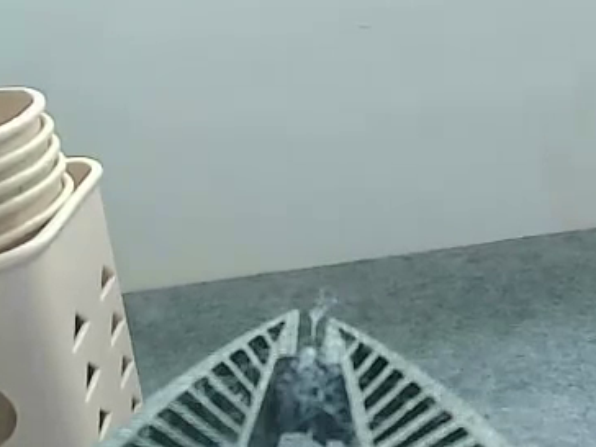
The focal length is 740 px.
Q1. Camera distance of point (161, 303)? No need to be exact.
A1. 48cm

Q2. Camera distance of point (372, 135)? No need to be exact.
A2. 46cm

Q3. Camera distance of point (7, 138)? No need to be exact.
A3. 18cm

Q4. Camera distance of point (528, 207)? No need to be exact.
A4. 49cm

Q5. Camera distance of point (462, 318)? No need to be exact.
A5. 42cm

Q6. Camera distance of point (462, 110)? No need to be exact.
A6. 46cm

